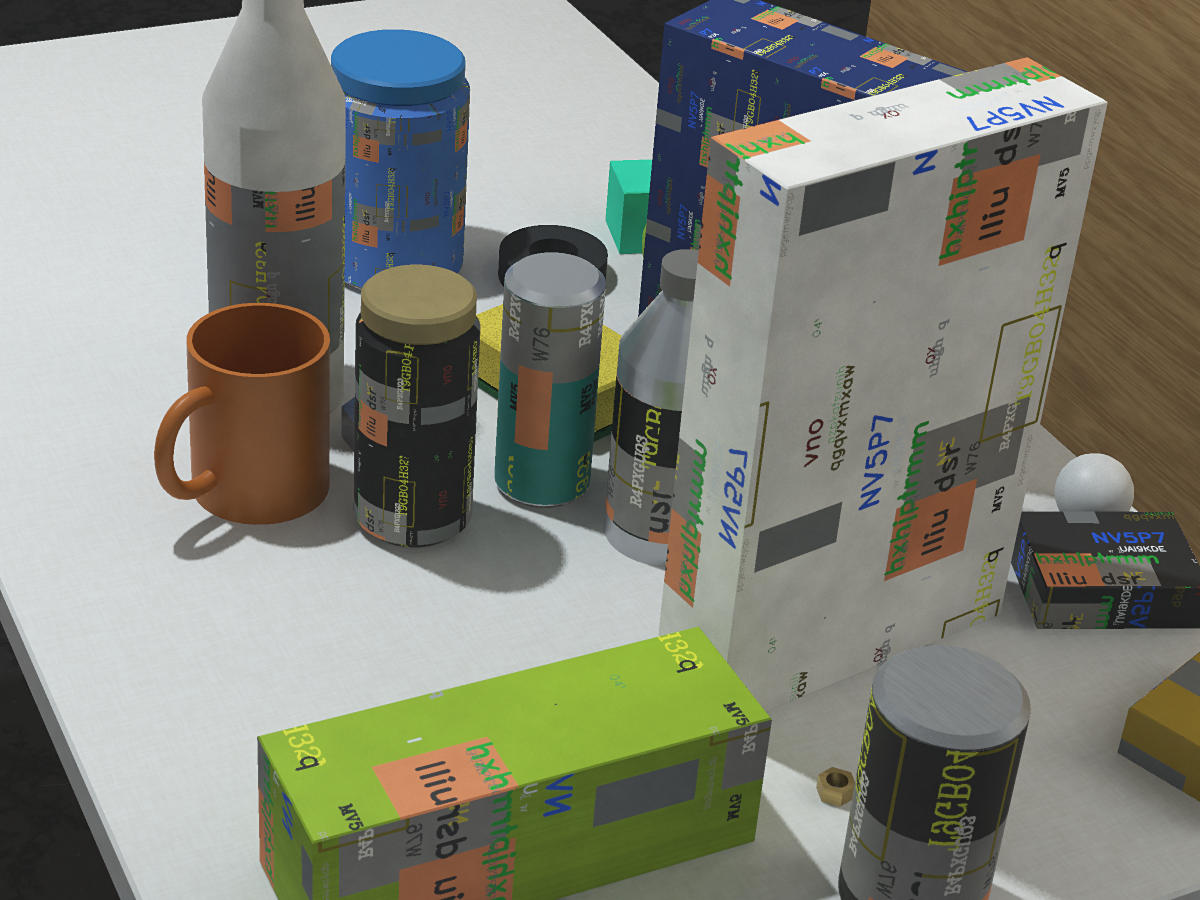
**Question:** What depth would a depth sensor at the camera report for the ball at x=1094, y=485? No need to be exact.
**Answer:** 1.2 m.

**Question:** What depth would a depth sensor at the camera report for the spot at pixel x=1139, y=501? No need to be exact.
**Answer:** 1.8 m.

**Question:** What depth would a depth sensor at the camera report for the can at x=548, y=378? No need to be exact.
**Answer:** 1.2 m.

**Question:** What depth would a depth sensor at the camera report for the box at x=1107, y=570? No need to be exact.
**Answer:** 1.2 m.

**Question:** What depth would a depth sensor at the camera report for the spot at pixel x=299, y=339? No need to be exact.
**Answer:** 1.2 m.

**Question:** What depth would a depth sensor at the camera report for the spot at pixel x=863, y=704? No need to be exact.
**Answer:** 1.1 m.

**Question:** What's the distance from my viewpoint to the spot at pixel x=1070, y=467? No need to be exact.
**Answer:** 1.3 m.

